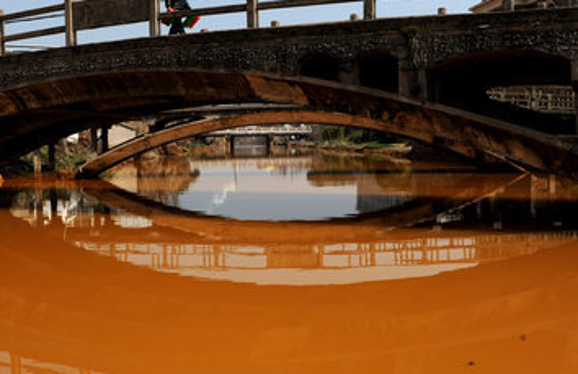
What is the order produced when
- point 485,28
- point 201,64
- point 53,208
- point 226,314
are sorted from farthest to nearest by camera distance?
1. point 53,208
2. point 201,64
3. point 485,28
4. point 226,314

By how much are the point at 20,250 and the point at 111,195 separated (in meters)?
10.1

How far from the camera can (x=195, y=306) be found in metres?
6.73

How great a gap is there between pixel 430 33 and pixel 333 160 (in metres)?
26.6

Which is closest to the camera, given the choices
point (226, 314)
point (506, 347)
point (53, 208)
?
point (506, 347)

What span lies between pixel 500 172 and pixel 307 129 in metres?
41.1

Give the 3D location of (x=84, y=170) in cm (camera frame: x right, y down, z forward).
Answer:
(-787, -64, 2554)

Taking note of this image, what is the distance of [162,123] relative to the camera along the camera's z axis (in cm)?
2430

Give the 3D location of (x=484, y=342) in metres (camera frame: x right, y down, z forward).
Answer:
(1.54, 1.24, 5.58)

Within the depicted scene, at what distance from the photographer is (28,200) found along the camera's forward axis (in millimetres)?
18080

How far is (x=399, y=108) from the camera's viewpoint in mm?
11681

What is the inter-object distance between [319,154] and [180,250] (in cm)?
3740

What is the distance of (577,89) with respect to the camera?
10.7m

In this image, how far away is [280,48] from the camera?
39.9ft

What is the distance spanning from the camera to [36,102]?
1463cm

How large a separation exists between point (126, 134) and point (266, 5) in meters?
28.3

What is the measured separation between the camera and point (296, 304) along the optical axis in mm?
6881

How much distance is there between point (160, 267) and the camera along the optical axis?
8.93m

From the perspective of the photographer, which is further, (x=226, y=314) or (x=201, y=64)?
(x=201, y=64)

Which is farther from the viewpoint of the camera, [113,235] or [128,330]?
[113,235]

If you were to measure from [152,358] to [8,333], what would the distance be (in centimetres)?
150

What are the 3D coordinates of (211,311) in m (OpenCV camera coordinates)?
(-0.76, 1.21, 6.55)

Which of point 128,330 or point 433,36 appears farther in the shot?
point 433,36
